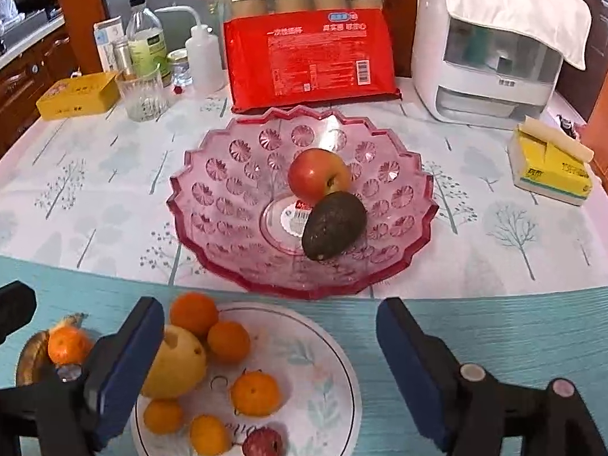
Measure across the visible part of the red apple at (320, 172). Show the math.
Actual size ≈ 6.7 cm
Edge pixels: (289, 186), (344, 163)
Size in the image = √((344 − 289)² + (186 − 163)²) = 60 px
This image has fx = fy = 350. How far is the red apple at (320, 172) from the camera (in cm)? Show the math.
Distance from the camera = focal length × actual size / size in the image = 350 × 6.7 / 60 = 39.1 cm
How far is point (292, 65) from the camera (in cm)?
50.8
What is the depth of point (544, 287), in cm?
30.7
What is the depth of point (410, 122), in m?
0.531
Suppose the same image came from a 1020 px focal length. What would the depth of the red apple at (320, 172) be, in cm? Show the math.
Distance from the camera = focal length × actual size / size in the image = 1020 × 6.7 / 60 = 113.9 cm
